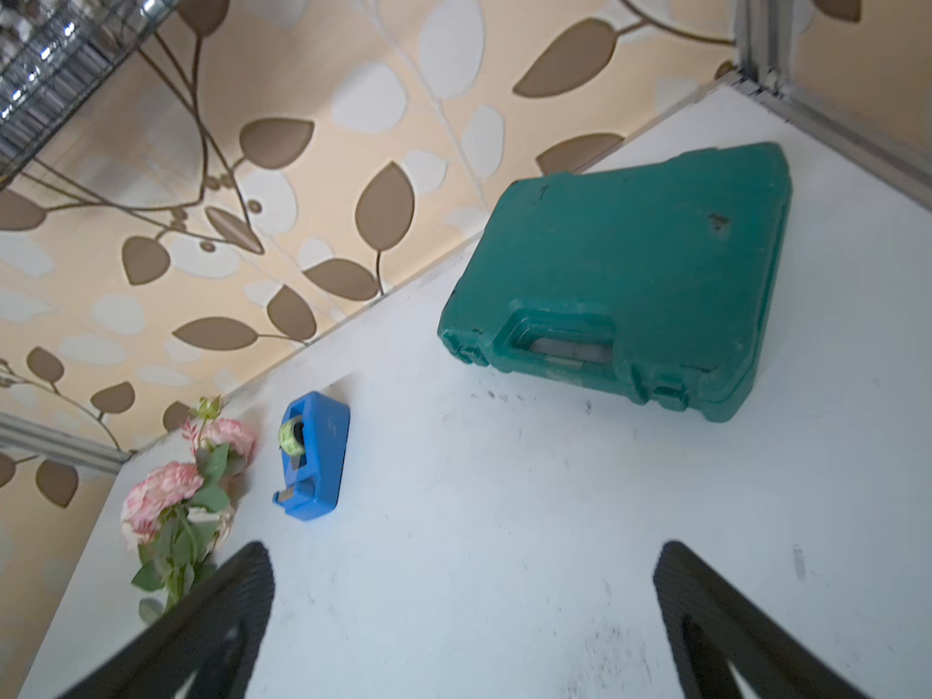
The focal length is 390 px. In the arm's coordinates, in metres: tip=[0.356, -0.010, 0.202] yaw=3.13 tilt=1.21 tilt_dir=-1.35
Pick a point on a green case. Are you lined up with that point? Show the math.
Green case: pixel (617, 282)
Going straight down, the gripper lands at: (645, 636)
Error right in the picture ≈ 0.047 m (measured in the arm's xy plane; from this camera angle, the point appears left of the landing spot)
Error up in the picture ≈ 0.189 m
Picture right, in the arm's axes = (cos(yaw), sin(yaw)) = (cos(3.13), sin(3.13)) = (-1.000, 0.012)
Picture up, in the arm's axes = (-sin(yaw), cos(yaw)) = (-0.012, -1.000)
Move = error right * picture right + error up * picture up = 0.047 * (-1.000, 0.012) + 0.189 * (-0.012, -1.000) = (-0.049, -0.188) m
New position = tip + move = (0.356, -0.010) + (-0.049, -0.188) = (0.307, -0.198) m
Distance to move = sqrt((-0.049)^2 + (-0.188)^2) = 0.194 m
Lined up (within 0.02 m)? 0.194 >= 0.02, so no
